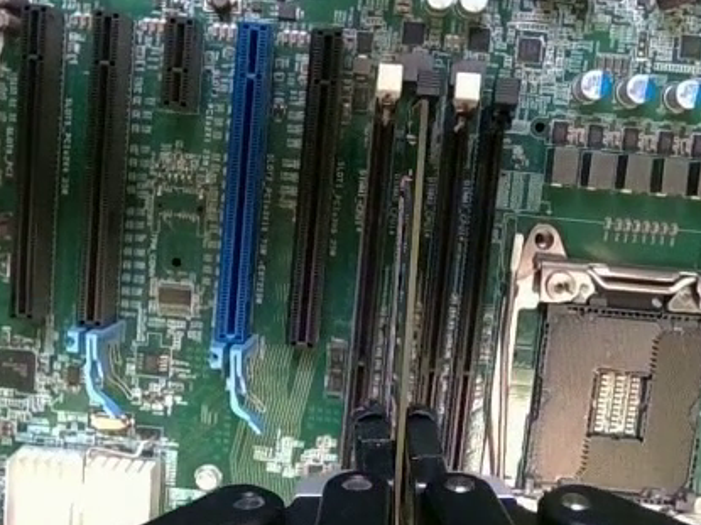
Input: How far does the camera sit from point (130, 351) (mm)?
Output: About 201 mm
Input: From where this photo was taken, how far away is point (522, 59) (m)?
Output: About 0.189 m
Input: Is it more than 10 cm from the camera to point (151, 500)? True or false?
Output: True
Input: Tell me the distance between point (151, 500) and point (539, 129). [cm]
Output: About 15.7 cm
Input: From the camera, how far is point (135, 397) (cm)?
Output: About 20.2 cm
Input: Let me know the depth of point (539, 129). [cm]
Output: About 19.1 cm
